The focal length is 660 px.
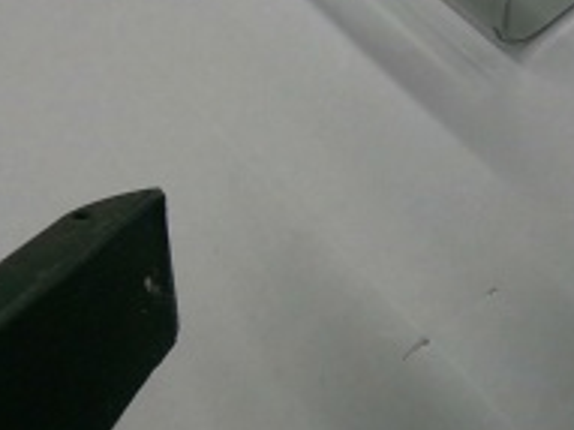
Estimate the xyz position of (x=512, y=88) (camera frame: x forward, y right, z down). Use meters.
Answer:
(0.148, 0.054, -0.030)

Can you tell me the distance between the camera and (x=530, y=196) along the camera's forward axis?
0.450 ft

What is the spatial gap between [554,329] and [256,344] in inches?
2.39

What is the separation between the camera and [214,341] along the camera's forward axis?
143mm

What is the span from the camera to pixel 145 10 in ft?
0.60

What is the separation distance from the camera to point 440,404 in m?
0.13

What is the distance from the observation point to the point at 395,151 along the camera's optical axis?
149mm

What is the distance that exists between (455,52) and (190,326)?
8.8 cm

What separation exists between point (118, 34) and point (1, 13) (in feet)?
0.12

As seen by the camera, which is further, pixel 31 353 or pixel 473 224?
pixel 473 224

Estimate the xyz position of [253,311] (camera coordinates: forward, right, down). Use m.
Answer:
(0.143, -0.006, 0.020)

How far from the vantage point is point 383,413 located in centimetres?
12.9

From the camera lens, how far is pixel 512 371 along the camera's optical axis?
4.92 inches

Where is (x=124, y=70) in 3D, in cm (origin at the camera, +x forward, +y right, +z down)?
(17.7, -4.0, -3.7)

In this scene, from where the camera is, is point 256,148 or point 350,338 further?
point 256,148

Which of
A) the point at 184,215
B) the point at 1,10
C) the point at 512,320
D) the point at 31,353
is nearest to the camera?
the point at 31,353

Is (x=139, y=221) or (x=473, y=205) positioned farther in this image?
(x=473, y=205)

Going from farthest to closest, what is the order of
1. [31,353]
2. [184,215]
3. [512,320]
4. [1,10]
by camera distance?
[1,10], [184,215], [512,320], [31,353]

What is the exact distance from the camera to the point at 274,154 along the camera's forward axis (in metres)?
0.16

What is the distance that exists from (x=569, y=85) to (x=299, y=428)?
0.10 metres

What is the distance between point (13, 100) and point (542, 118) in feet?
0.43

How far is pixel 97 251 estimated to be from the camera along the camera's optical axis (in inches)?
3.10

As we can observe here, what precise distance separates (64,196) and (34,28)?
0.178 ft
